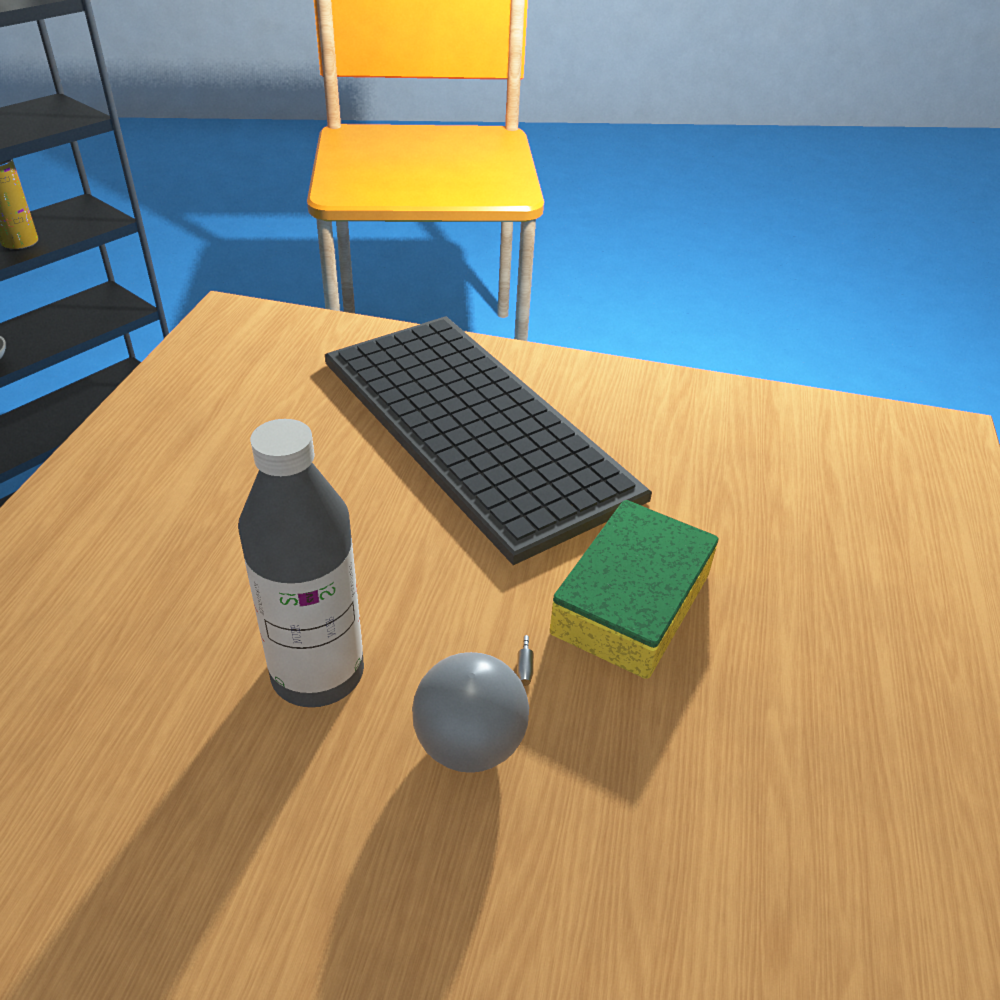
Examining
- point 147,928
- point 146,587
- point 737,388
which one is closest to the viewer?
point 147,928

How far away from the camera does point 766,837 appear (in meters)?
0.503

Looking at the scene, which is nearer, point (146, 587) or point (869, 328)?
point (146, 587)

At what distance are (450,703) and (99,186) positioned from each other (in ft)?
9.033

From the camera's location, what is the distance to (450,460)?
2.327ft

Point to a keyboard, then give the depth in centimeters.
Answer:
(486, 437), 73.3 centimeters

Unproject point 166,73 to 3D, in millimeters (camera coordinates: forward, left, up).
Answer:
(3078, 1132, 1448)

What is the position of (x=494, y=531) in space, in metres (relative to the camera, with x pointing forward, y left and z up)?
(0.657, 0.004, -0.023)

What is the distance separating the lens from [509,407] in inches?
30.14

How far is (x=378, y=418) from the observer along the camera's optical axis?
0.766 meters

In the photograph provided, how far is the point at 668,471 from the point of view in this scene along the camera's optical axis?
73.6cm

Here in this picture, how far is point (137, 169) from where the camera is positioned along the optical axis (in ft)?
9.323

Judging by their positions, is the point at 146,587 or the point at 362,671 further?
the point at 146,587

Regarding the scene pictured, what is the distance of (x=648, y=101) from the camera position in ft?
10.714

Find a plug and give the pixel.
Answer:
(525, 663)

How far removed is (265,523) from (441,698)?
0.436 ft

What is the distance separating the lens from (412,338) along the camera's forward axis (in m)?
0.838

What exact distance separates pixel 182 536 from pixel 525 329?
1281 millimetres

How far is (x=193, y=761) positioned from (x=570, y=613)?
0.242 m
